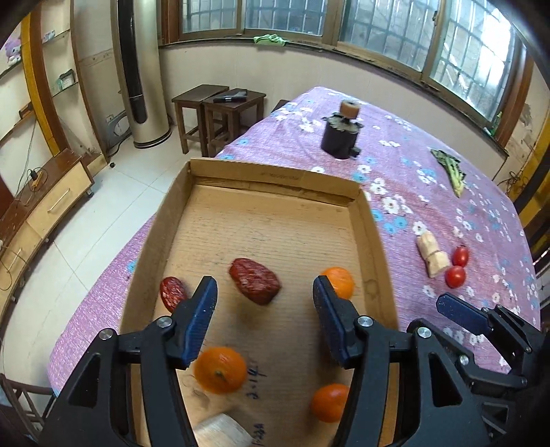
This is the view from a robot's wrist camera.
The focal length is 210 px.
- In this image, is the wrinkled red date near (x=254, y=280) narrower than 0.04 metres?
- Yes
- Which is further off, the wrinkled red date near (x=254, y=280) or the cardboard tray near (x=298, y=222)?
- The cardboard tray
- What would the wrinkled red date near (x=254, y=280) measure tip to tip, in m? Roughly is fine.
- 0.04 metres
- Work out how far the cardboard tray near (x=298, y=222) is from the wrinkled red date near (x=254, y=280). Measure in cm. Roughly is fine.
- 9 centimetres
